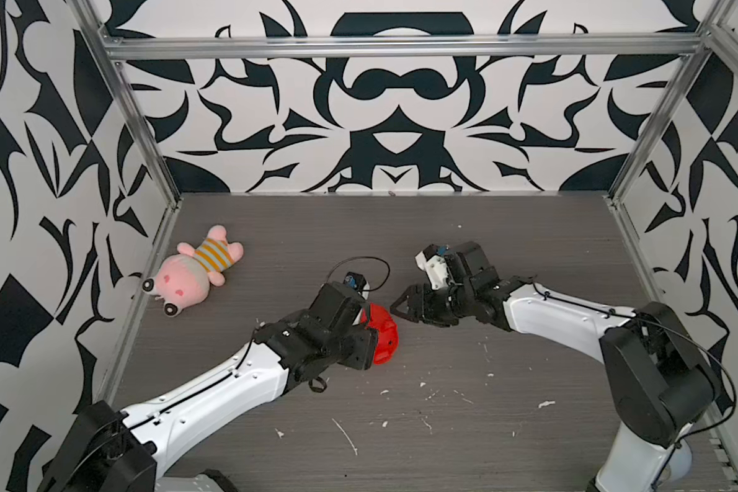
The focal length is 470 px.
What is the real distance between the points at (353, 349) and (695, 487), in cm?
62.8
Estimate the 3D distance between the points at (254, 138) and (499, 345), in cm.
74.1
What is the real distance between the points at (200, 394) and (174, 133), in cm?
81.9
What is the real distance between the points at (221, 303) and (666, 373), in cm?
82.4
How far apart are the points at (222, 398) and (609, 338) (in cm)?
41.9
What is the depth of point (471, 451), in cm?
83.4
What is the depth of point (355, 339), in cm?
74.4
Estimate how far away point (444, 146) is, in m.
1.164
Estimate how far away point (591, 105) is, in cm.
108.4
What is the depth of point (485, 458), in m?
0.822
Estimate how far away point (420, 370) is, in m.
0.924
